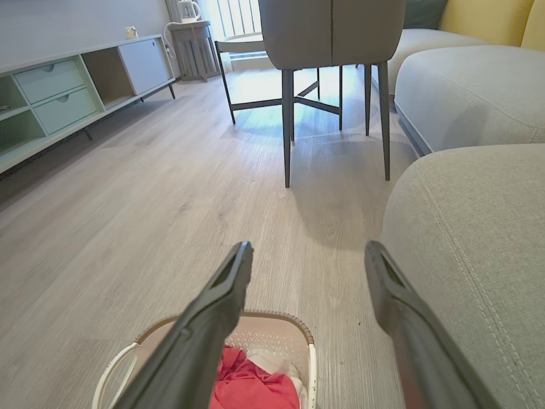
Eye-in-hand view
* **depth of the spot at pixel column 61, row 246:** 100.7 centimetres.
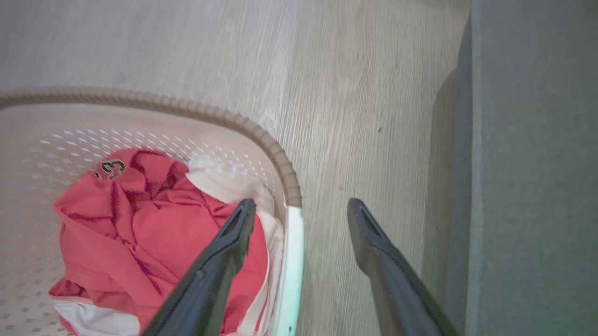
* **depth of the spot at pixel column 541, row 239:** 11.1 centimetres.
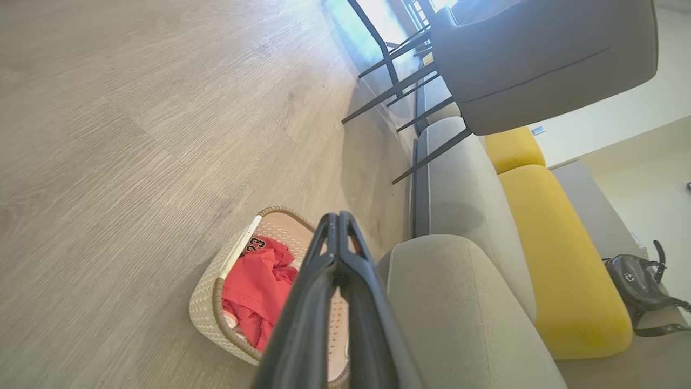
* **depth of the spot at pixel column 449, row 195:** 120.3 centimetres.
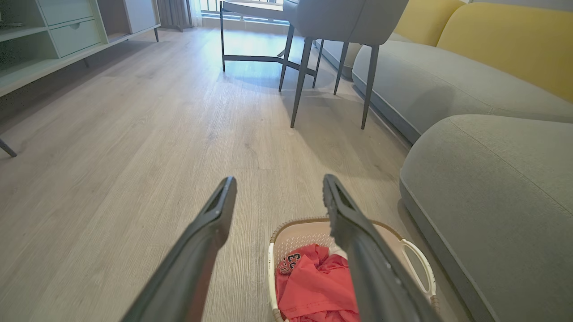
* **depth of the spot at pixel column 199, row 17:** 279.3 centimetres.
